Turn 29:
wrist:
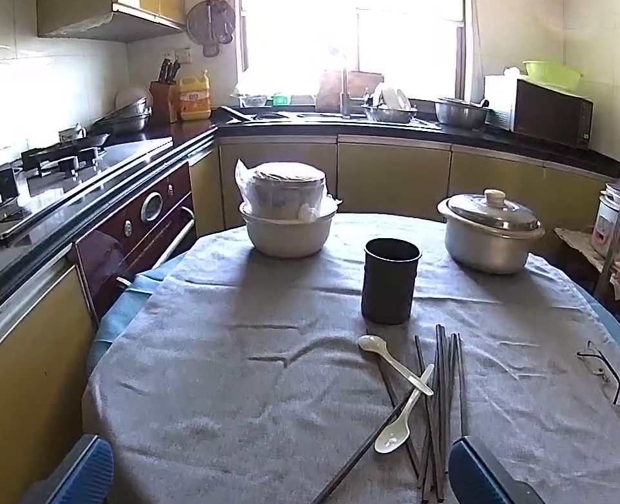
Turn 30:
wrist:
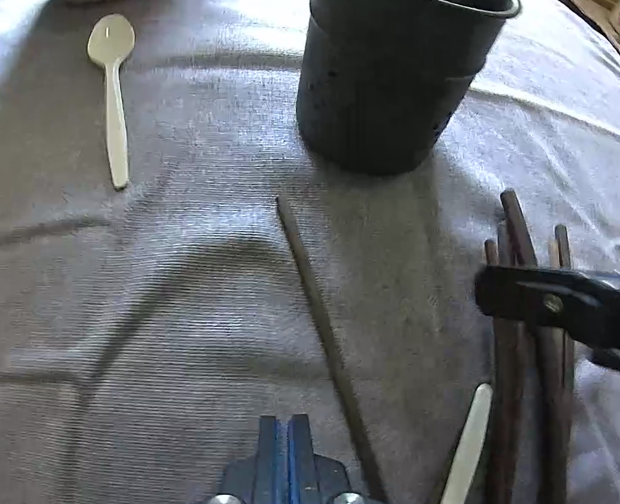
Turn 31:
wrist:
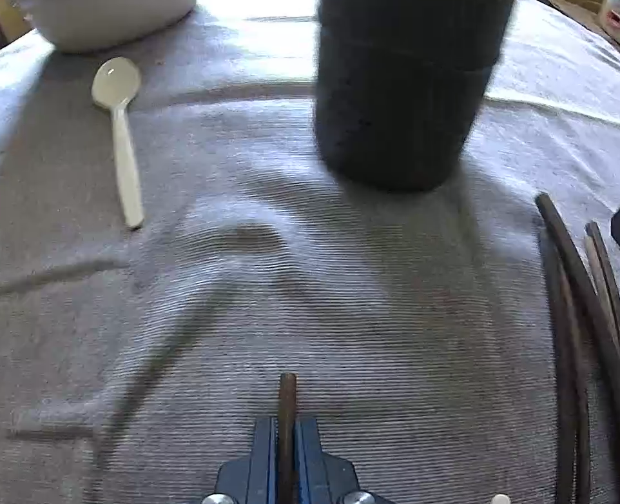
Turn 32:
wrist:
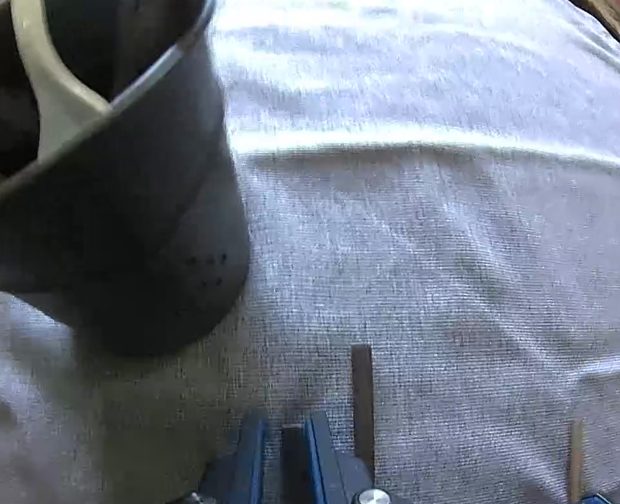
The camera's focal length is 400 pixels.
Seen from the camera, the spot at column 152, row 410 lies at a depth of 5 inches.
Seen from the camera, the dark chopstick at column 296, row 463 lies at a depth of 5 inches.
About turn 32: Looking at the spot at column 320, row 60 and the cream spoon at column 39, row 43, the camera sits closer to the cream spoon at column 39, row 43.
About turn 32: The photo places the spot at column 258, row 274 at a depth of 6 inches.
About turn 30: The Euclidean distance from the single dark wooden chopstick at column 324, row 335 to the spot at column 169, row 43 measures 7 inches.
